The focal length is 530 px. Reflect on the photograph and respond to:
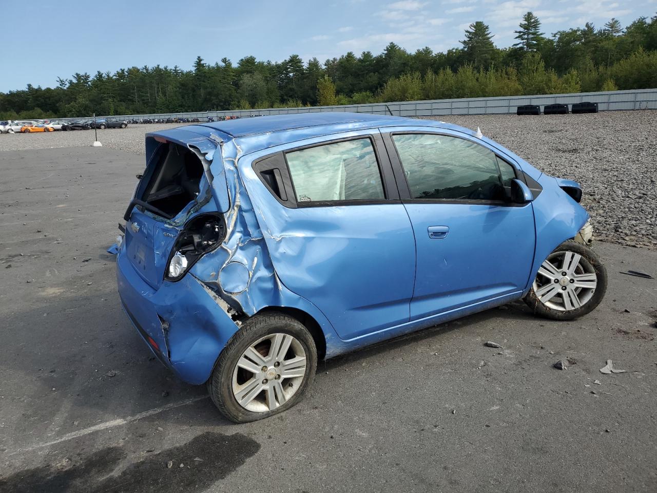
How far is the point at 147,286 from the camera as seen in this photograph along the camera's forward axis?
3373 millimetres

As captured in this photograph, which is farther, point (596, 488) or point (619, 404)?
point (619, 404)

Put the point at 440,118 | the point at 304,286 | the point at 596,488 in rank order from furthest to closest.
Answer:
the point at 440,118 → the point at 304,286 → the point at 596,488

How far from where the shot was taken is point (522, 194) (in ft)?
13.1

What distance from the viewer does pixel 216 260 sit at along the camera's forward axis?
3043 mm

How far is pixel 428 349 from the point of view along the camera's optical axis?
419 cm

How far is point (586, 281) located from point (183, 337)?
11.2 feet

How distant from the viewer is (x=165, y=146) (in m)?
3.95

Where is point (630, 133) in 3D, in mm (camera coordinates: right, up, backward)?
(12497, 4669, -21859)

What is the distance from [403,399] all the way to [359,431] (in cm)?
46

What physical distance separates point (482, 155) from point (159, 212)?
96.4 inches

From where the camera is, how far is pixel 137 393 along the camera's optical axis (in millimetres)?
3721

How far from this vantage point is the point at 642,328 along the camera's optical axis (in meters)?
4.38

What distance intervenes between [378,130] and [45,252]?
5.95 meters

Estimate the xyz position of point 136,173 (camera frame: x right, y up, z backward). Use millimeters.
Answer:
(-5962, 2269, -16359)

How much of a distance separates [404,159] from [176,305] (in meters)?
1.84

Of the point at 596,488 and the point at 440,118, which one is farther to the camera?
the point at 440,118

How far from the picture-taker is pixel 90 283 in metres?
6.17

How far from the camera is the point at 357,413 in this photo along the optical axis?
3379 millimetres

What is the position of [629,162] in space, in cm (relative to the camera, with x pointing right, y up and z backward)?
(777, 217, -1364)

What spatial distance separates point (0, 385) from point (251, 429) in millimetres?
2041

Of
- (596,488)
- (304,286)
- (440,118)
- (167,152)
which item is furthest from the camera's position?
(440,118)

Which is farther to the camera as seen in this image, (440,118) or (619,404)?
(440,118)
